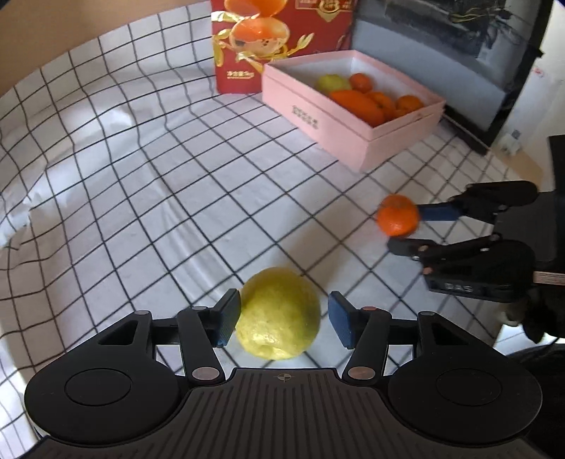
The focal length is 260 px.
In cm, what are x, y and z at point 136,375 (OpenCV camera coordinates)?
(-3.8, 3.7, 5.3)

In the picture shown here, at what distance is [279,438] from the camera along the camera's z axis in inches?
1.56

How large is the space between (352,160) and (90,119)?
334mm

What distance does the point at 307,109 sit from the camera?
0.969 feet

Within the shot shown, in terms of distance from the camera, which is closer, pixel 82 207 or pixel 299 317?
pixel 299 317

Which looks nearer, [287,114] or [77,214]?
[77,214]

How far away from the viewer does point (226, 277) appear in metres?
0.221

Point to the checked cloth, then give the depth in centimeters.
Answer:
[141, 184], 27.6 centimeters

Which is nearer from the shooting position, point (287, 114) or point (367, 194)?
point (367, 194)

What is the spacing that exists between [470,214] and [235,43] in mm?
371

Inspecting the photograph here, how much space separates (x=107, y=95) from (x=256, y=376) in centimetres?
37.0

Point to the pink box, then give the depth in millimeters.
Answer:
(353, 141), 266 millimeters

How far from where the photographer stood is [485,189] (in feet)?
0.621

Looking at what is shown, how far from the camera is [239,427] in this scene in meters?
0.042

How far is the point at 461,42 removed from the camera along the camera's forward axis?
0.332 metres

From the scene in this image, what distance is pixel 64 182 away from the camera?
24.4cm

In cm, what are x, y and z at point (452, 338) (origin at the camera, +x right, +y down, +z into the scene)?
(5.8, 3.6, 7.1)

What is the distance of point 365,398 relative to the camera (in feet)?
0.165

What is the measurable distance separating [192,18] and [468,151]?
1.606 ft
